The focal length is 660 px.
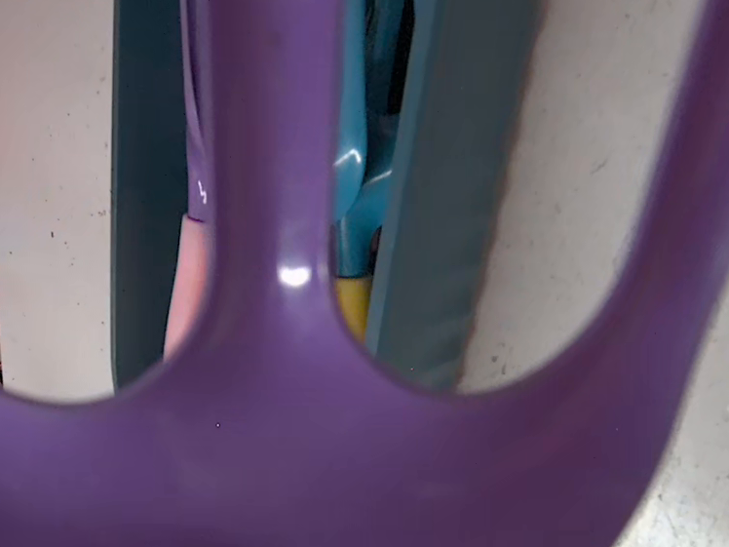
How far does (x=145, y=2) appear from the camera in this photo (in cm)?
29.1

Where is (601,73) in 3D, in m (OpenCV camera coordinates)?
(0.065, -0.051, 0.206)

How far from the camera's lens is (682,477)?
194 mm

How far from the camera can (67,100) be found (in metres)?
0.468

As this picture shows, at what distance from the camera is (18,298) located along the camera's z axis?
1.945 ft

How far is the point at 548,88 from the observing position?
0.711ft

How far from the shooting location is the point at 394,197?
0.640 ft

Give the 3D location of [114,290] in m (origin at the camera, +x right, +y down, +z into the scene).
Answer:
(-0.127, 0.009, 0.317)

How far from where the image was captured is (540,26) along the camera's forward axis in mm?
217

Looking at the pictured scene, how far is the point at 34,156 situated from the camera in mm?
526

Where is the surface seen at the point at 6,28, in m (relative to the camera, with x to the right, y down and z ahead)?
(-0.301, -0.188, 0.541)

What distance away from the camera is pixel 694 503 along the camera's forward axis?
0.634 ft
